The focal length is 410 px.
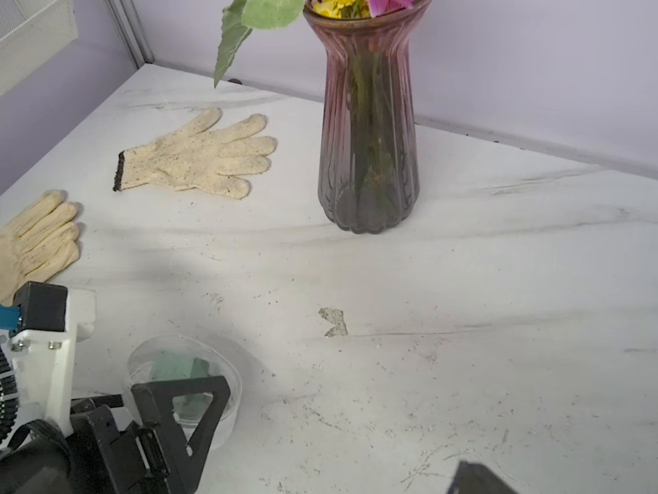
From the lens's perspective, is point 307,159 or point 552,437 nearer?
point 552,437

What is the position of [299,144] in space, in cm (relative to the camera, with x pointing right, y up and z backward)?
(-4.2, 12.4, -53.9)

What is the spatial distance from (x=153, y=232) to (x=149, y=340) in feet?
0.452

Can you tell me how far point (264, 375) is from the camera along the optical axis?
36.3 cm

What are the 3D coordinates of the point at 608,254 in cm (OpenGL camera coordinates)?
(24.4, -0.7, -41.9)

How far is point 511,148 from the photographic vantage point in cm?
50.2

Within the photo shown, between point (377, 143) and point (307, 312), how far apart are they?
0.159 m

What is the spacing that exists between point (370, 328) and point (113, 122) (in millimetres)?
509

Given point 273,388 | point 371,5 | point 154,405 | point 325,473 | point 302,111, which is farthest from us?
point 302,111

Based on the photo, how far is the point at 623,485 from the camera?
313mm

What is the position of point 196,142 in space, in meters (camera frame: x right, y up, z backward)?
(-0.187, 0.136, -0.550)

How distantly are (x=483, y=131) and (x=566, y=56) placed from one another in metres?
0.112

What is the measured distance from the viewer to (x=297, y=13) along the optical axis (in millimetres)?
288

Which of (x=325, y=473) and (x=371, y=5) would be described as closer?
(x=371, y=5)

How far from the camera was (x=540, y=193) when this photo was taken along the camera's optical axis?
463mm

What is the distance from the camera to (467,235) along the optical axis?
1.441 ft

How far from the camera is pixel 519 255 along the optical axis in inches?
16.64

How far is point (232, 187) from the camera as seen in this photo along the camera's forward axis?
49.6cm

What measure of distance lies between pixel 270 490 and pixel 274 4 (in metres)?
0.333

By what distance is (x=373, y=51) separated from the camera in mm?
302

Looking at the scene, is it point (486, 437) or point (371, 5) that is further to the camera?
point (486, 437)

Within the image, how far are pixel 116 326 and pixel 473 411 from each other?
34.1cm

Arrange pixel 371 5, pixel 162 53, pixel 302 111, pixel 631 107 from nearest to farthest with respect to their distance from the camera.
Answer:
1. pixel 371 5
2. pixel 631 107
3. pixel 302 111
4. pixel 162 53
